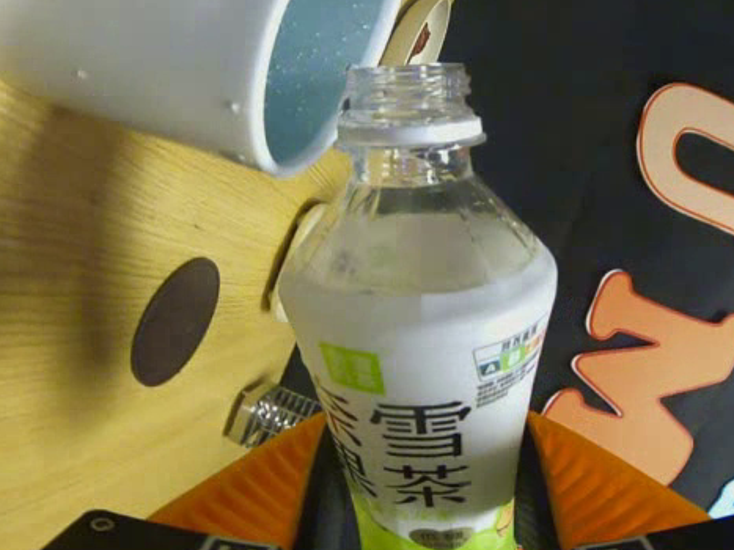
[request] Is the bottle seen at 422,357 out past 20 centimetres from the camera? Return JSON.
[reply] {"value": false}
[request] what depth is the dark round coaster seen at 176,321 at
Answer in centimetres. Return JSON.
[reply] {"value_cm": 33.2}
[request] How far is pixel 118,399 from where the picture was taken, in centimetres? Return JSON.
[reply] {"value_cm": 29.1}
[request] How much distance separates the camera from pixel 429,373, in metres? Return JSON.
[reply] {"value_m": 0.094}
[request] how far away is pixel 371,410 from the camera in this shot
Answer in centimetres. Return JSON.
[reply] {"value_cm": 10.5}
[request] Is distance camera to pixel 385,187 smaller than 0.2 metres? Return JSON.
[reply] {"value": true}
